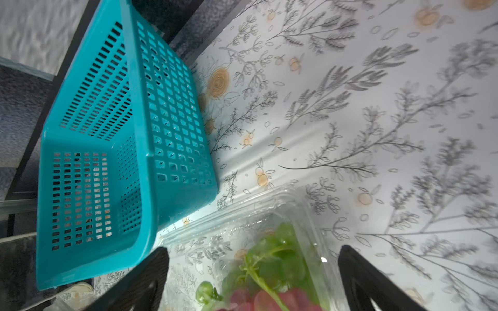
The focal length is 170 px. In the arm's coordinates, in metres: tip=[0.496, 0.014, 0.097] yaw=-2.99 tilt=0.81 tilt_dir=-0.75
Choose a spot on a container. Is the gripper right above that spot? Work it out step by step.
Container: at (260, 239)
Spot straight below the gripper: (300, 225)
Error right in the picture ≈ -0.043 m
Error up in the picture ≈ -0.019 m
Picture right, in the arm's axes = (cos(yaw), sin(yaw)) = (cos(-2.99), sin(-2.99)) = (-0.989, -0.151)
Picture up, in the arm's axes = (-sin(yaw), cos(yaw)) = (0.151, -0.989)
Move = error right * picture right + error up * picture up = -0.043 * (-0.989, -0.151) + (-0.019) * (0.151, -0.989) = (0.040, 0.025) m
Target = tip + move = (0.496, 0.014) + (0.040, 0.025) = (0.536, 0.039) m
Length of the move = sqrt(0.040^2 + 0.025^2) = 0.047 m
Lined up (within 0.02 m)? 0.047 >= 0.02, so no
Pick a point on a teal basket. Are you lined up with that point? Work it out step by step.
Teal basket: at (126, 174)
Spot straight below the gripper: (300, 225)
Error right in the picture ≈ -0.350 m
Error up in the picture ≈ 0.051 m
Picture right, in the arm's axes = (cos(yaw), sin(yaw)) = (cos(-2.99), sin(-2.99)) = (-0.989, -0.151)
Picture up, in the arm's axes = (-sin(yaw), cos(yaw)) = (0.151, -0.989)
Move = error right * picture right + error up * picture up = -0.350 * (-0.989, -0.151) + 0.051 * (0.151, -0.989) = (0.354, 0.002) m
Target = tip + move = (0.496, 0.014) + (0.354, 0.002) = (0.850, 0.016) m
Length of the move = sqrt(0.354^2 + 0.002^2) = 0.354 m
Lined up (within 0.02 m)? 0.354 >= 0.02, so no
